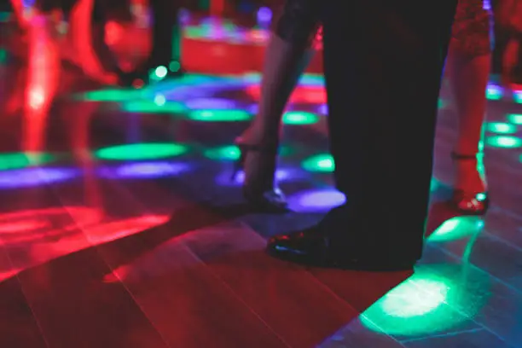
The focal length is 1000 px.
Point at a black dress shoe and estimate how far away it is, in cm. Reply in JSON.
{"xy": [333, 252], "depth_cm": 198.4}
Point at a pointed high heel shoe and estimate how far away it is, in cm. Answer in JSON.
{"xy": [258, 189], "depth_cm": 230.3}
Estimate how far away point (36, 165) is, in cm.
262.0
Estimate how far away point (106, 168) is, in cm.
261.3
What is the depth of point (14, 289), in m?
1.859
